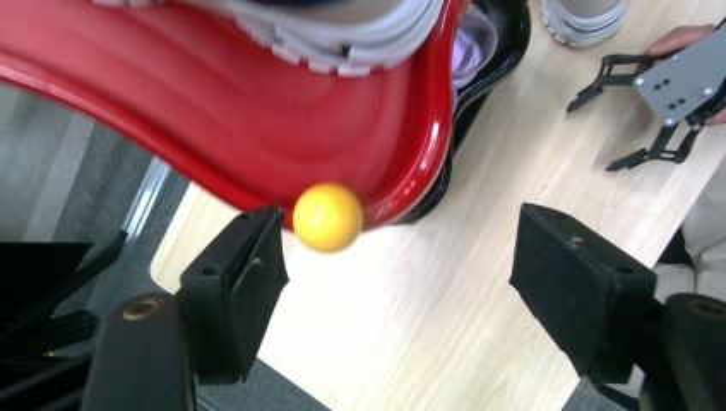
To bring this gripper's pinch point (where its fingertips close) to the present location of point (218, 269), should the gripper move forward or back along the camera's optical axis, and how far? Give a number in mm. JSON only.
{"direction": "back", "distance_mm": 44}

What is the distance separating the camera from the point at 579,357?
2.95 inches

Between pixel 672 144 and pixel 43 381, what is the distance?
22.29 inches

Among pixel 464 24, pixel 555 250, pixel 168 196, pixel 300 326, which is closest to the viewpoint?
pixel 555 250

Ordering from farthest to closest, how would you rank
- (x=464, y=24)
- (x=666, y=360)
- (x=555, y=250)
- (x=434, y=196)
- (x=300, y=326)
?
(x=300, y=326) → (x=434, y=196) → (x=464, y=24) → (x=555, y=250) → (x=666, y=360)

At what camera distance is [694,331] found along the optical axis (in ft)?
0.189

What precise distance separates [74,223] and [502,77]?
1.648 m

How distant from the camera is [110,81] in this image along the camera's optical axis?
0.163 metres

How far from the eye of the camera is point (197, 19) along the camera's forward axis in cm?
16.6

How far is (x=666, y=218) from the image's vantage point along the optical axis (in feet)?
1.420

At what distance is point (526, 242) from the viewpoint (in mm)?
95

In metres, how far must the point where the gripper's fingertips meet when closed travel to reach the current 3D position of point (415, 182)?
0.076

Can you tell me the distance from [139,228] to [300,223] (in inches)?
57.75

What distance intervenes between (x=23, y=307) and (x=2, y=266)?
7.73 inches

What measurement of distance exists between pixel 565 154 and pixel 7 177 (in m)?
1.952

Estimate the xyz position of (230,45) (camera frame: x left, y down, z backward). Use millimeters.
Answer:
(62, -75, -173)

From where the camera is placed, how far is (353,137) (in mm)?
193

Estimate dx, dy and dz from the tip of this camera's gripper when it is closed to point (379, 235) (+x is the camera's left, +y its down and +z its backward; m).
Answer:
(-0.012, 0.033, -0.393)

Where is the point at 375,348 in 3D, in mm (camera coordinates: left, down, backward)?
(-16, 195, -506)

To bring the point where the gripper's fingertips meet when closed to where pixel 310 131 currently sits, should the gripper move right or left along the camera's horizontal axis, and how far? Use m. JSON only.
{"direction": "left", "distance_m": 0.036}

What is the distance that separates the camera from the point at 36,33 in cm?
15.4

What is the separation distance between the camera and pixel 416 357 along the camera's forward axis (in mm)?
495

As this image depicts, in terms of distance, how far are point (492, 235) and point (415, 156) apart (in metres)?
0.327

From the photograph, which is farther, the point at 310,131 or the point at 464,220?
the point at 464,220

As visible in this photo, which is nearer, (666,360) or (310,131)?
(666,360)

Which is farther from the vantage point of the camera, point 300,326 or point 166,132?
point 300,326

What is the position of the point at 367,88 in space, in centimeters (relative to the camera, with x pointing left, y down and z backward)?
(-0.2, -6.0, -19.1)
